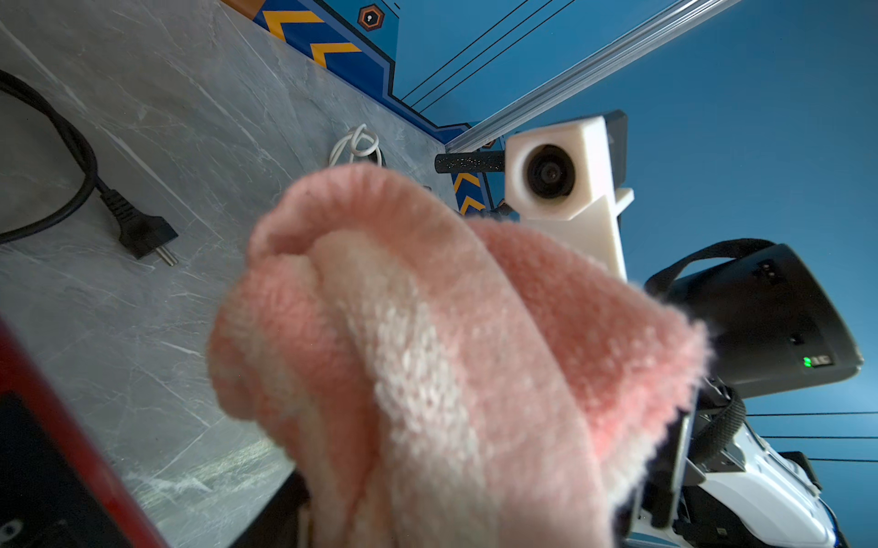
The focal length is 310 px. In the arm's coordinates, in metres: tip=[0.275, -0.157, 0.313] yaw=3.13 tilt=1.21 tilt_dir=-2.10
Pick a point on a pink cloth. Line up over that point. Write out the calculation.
Pink cloth: at (528, 423)
Where the gripper would land: (140, 441)
Gap right in the image ≈ -0.030 m, after correcting for the viewing angle (in raw pixels, the point is right of the landing spot)
Gap up in the image ≈ 0.003 m
Image right, in the arm's axes = (cos(yaw), sin(yaw)) = (cos(3.13), sin(3.13)) = (-1.000, 0.012)
Image up, in the arm's axes = (-sin(yaw), cos(yaw)) = (-0.012, -1.000)
Move = gap right × image right + gap up × image up = -0.030 × (-1.000, 0.012) + 0.003 × (-0.012, -1.000) = (0.030, -0.003) m
Goal = tip + move = (0.275, -0.157) + (0.030, -0.003) = (0.305, -0.160) m
Length of the move = √(0.030² + (-0.003)²) = 0.030 m
Lined up to begin with (within 0.02 m)? 0.030 ≥ 0.02, so no
